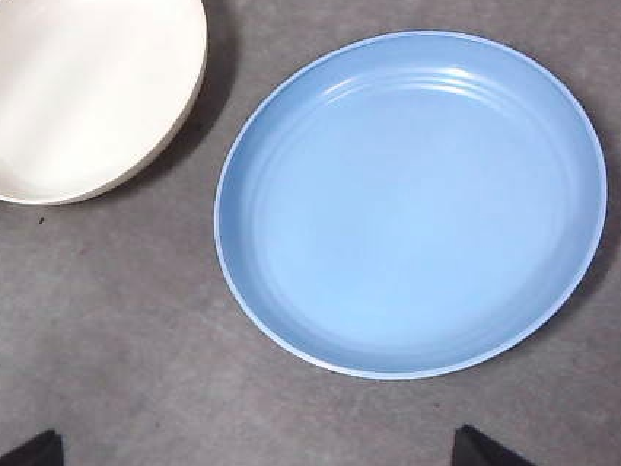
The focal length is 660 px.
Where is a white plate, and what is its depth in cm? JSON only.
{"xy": [76, 76], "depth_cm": 46.4}
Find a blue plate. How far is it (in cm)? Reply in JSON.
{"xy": [410, 210], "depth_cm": 36.0}
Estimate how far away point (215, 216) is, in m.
0.368
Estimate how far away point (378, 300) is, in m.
0.348
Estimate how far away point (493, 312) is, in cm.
32.7
